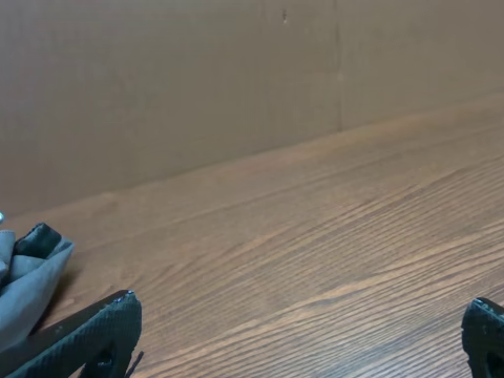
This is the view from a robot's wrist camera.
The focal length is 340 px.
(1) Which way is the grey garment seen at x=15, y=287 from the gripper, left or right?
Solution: That's left.
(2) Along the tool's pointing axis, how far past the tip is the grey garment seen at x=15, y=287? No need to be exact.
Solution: 162 mm.
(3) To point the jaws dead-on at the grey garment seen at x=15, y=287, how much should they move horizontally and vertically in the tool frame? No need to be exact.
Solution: It's 259 mm left and 139 mm down.
